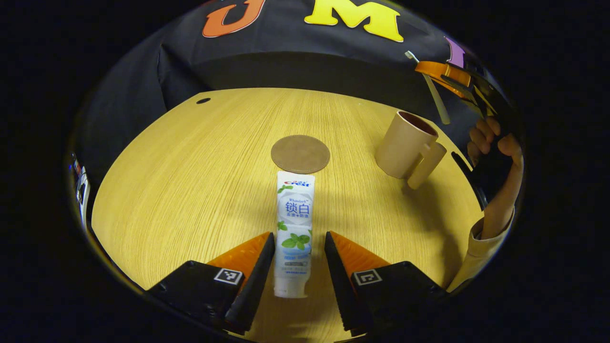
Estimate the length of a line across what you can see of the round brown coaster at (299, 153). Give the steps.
Physical size ≈ 9.3 cm
Edges: (271, 154), (329, 154)
Size in pixels = 329 − 271 = 58 px
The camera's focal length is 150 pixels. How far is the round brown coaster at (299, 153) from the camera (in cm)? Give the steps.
Depth = focal length × physical size ÷ size in pixels = 150 × 9.3 ÷ 58 = 24.1 cm
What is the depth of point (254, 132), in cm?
27.2
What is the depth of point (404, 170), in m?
0.208
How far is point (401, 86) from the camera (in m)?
0.401
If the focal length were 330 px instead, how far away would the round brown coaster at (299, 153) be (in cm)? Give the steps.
Depth = focal length × physical size ÷ size in pixels = 330 × 9.3 ÷ 58 = 52.9 cm
